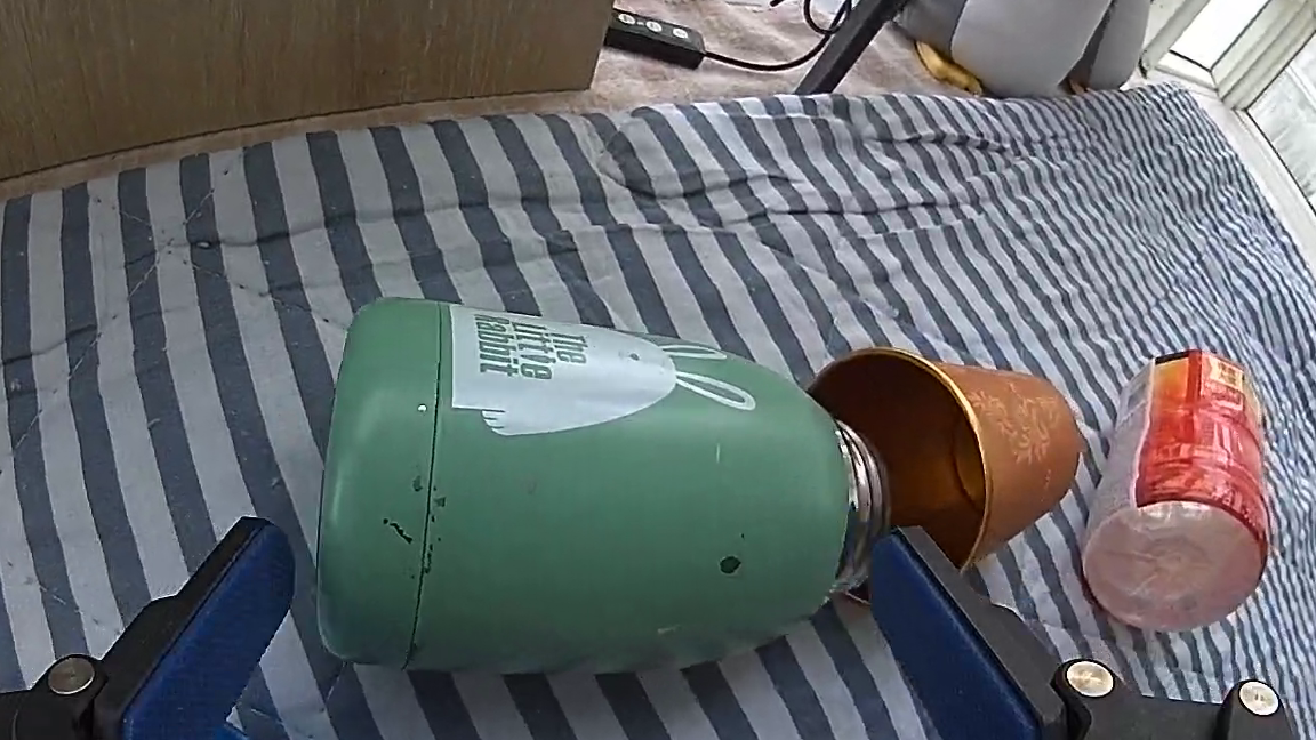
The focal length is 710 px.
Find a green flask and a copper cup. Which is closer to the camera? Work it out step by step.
Green flask: pixel (538, 495), depth ≈ 11.2 cm
Copper cup: pixel (989, 458), depth ≈ 14.7 cm
Depths: 11.2 < 14.7
Closer to the camera: green flask
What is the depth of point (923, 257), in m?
0.294
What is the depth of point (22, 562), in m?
0.129
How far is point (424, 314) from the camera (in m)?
0.129
